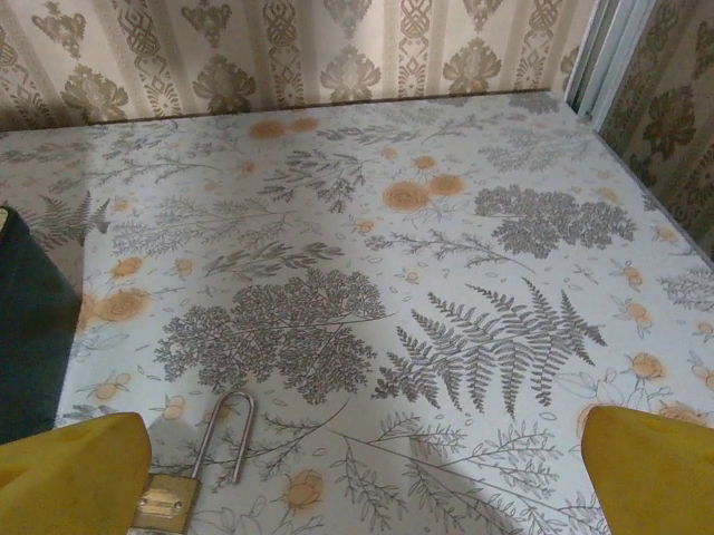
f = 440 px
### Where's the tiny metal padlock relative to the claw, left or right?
left

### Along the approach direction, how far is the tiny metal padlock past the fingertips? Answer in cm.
7.9

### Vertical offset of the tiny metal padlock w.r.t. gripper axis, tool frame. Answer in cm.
down: 13.4

